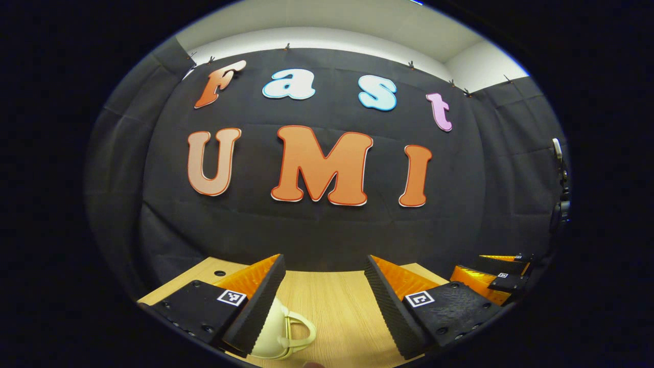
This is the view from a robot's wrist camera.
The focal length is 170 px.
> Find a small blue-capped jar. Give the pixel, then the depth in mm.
Can't see any small blue-capped jar.
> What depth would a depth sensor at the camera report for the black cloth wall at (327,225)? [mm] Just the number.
656
